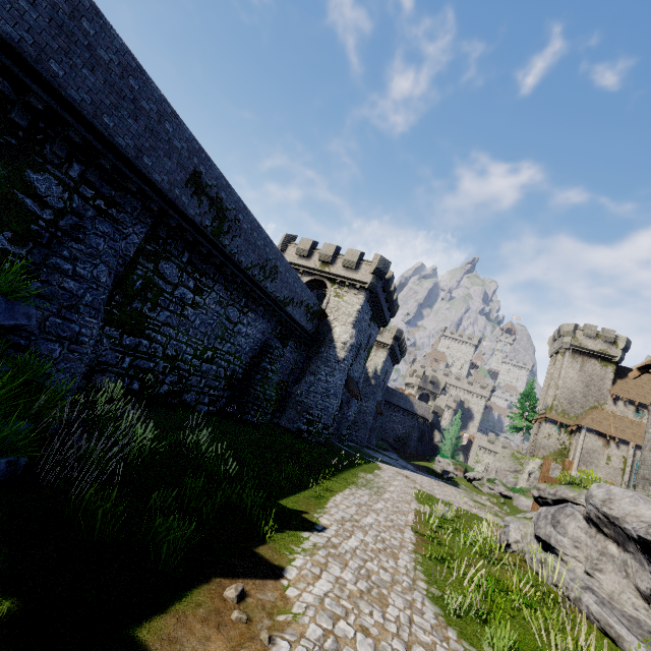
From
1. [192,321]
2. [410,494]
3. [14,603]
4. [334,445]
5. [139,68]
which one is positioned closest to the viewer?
[14,603]

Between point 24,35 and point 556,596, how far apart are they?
19332 millimetres

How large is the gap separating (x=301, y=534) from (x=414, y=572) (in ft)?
10.0

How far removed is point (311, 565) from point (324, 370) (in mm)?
20874

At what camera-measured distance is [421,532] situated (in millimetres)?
11961

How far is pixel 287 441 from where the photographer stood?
58.6 ft

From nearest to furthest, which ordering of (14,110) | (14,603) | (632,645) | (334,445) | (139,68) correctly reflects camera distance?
(14,603) < (632,645) < (14,110) < (139,68) < (334,445)

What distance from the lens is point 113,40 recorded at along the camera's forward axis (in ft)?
30.2

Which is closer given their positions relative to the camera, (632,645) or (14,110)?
(632,645)

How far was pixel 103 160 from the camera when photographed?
10000 mm

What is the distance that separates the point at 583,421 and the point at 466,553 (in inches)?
1644

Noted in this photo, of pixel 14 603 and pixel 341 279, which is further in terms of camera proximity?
pixel 341 279

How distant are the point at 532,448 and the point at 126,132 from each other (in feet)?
189

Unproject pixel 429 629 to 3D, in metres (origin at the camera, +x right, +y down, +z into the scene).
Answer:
(1.91, 5.55, 5.95)

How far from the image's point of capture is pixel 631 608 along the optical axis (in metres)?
8.08

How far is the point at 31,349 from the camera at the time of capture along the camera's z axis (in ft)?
26.3

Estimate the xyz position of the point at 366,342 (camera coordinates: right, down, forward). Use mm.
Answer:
(4327, 1763, 34188)

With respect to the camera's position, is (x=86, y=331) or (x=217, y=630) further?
(x=86, y=331)

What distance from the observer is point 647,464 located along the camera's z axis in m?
12.8

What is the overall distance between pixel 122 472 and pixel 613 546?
43.4ft

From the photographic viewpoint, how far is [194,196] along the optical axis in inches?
518

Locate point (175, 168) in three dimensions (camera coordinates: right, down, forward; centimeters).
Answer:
(-555, -581, 1204)

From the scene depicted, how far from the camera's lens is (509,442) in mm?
70188
